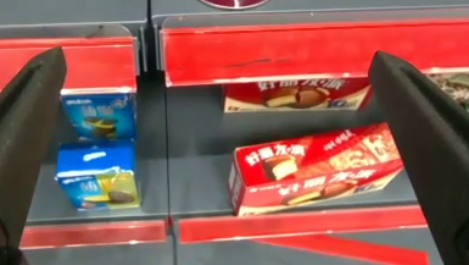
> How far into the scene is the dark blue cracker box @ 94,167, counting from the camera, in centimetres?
47 centimetres
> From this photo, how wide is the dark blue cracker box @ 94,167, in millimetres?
92 millimetres
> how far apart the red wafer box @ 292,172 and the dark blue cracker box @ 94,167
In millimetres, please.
241 millimetres
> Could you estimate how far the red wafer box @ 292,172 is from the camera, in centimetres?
49 centimetres
